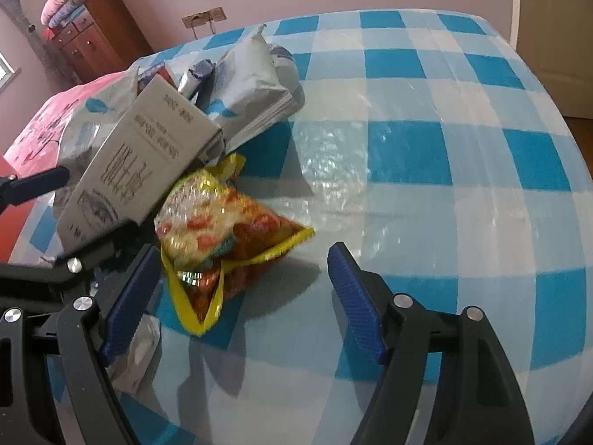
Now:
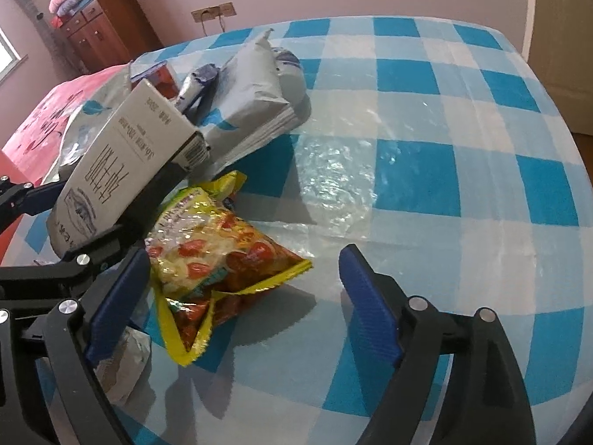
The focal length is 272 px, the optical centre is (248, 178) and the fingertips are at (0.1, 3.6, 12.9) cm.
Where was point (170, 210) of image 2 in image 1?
[176, 190]
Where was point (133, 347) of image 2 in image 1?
[143, 330]
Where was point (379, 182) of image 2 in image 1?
[372, 159]
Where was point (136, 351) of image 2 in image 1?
[146, 334]
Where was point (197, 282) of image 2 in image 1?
[207, 254]
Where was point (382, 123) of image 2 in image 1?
[372, 106]
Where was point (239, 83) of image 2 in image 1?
[239, 75]
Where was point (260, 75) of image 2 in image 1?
[258, 67]
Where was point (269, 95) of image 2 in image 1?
[268, 83]
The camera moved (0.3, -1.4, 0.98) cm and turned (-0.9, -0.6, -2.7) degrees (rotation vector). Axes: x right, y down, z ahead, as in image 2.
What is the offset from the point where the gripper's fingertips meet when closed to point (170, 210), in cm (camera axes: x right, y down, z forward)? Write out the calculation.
Same point in image 1: (176, 190)
Lens distortion: small
With the camera's turn undone = (176, 190) rotated by (0.9, 0.6, 2.7) degrees = (179, 182)
Shift in y = 182 - 210 = -28 px
Pixels from centre = 182 - 178 = 4 px
Depth = (focal length * move down - pixels from centre * move ahead) / shift = (272 * (-1.4) - 4 * 0.98) / (-28) = (-380.8 - 3.92) / (-28) = -384.72 / (-28) = 13.7 cm
Right of the camera: about -4.1 cm
Down from the camera: about 1.7 cm
From the fingertips = (right, down, depth) - fingertips = (-4.1, 1.7, 13.7) - (0.1, 3.6, 12.9) = (-4.2, -1.9, 0.8) cm
Would closing now pinch that exact spot? maybe
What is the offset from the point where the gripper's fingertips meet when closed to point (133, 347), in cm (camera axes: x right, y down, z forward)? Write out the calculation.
Same point in image 1: (143, 330)
Lens distortion: too large to triangulate
Estimated depth: about 12.4 cm
Right of the camera: about -6.6 cm
Down from the camera: about 9.8 cm
From the fingertips = (right, down, depth) - fingertips = (-6.6, 9.8, 12.4) - (0.1, 3.6, 12.9) = (-6.7, 6.2, -0.5) cm
Would closing now pinch that exact spot? no
